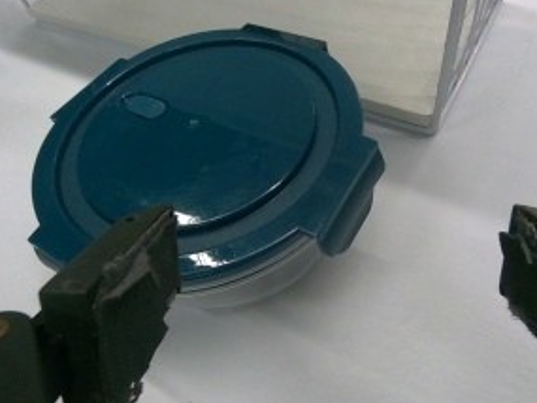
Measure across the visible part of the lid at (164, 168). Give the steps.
Actual span ~ 14.0 cm
Edge pixels: (35, 201), (360, 120)
Apparent span = sqrt((360 - 35)**2 + (201 - 120)**2) = 335 px
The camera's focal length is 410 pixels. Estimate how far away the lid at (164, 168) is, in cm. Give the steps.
Distance from the camera = focal length * actual span / apparent span = 410 * 14.0 / 335 = 17.1 cm
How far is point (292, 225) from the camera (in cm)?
14.7
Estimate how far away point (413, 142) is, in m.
0.253
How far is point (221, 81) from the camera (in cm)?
19.6
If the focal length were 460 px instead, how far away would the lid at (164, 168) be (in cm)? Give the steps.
Distance from the camera = focal length * actual span / apparent span = 460 * 14.0 / 335 = 19.2 cm
